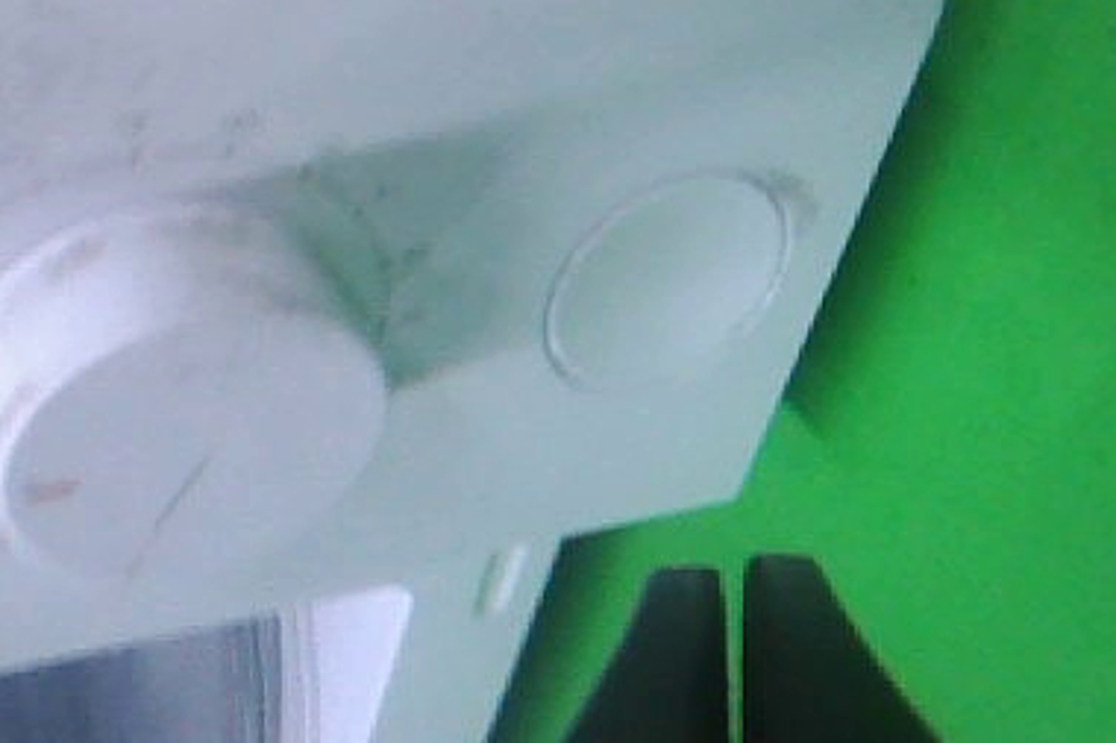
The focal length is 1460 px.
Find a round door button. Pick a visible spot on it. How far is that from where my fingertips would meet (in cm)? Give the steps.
Where the fingertips would meet: pixel (698, 672), depth: about 12.0 cm
Round door button: pixel (671, 268), depth: about 17.9 cm
Ahead = object depth - fingertip depth = 17.9 - 12.0 = 5.9 cm
Right of the fingertips: about -0.3 cm
Down from the fingertips: about -3.4 cm
Distance = sqrt(ahead^2 + right^2 + down^2) = sqrt(5.9^2 + (-0.3)^2 + (-3.4)^2) = 6.8 cm
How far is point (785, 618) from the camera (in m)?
0.104
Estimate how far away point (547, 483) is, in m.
0.195
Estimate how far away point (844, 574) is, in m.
0.220
